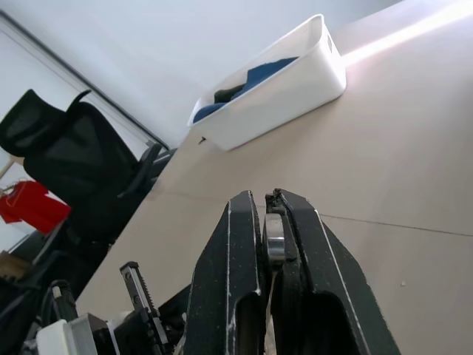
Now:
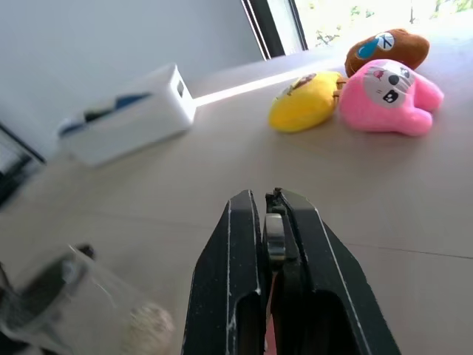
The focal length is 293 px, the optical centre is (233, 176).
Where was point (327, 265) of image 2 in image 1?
on the gripper
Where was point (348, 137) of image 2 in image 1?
out of view
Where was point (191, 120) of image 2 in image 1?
[342, 85]
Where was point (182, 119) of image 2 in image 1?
[333, 84]
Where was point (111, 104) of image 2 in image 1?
[244, 78]
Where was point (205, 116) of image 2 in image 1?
[359, 77]
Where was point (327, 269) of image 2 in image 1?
on the gripper
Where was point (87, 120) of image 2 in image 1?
[218, 101]
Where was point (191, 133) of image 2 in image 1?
[343, 101]
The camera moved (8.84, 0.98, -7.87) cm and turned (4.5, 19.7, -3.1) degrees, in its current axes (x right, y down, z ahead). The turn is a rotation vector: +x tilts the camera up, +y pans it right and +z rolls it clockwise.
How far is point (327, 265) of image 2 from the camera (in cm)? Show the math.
Match in image 1: it moves with the camera, so can't triangulate
Depth by eye ≈ 6.1 cm
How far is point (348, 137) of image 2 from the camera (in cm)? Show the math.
Match in image 1: out of view, so can't triangulate
Depth by eye ≈ 32.8 cm
